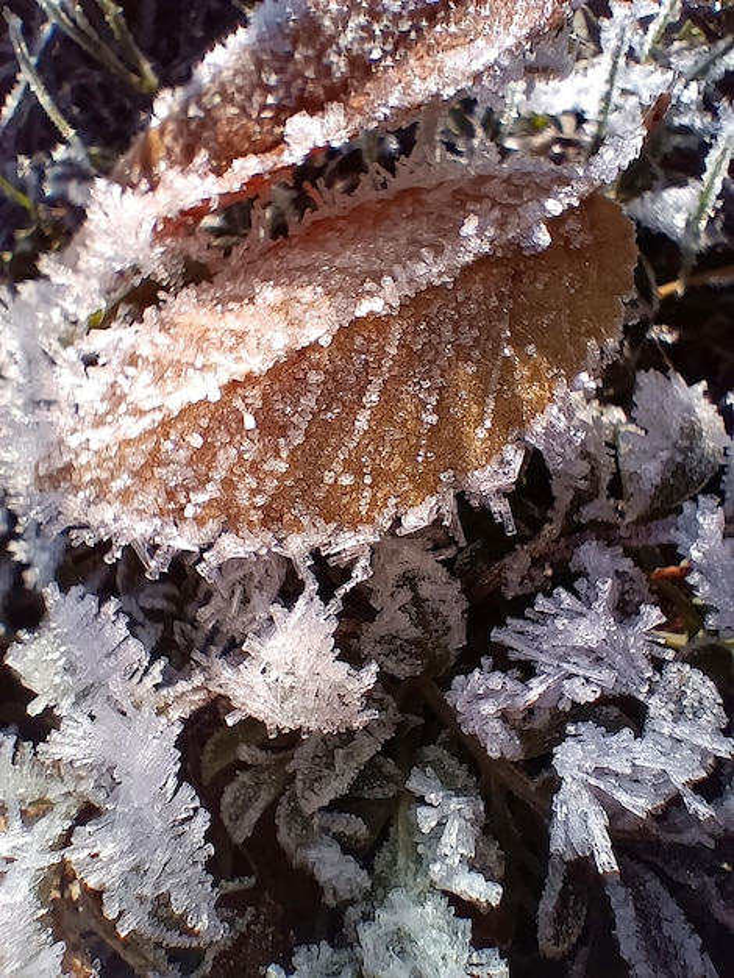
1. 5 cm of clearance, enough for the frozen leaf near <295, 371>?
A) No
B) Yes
B) Yes
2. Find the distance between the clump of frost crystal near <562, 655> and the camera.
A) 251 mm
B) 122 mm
B) 122 mm
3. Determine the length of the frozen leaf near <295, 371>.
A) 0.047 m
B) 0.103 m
A) 0.047 m
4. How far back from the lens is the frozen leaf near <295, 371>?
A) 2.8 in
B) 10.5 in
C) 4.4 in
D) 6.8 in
C) 4.4 in
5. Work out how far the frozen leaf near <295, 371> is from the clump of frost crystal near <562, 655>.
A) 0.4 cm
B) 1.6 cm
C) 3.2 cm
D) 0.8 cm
C) 3.2 cm
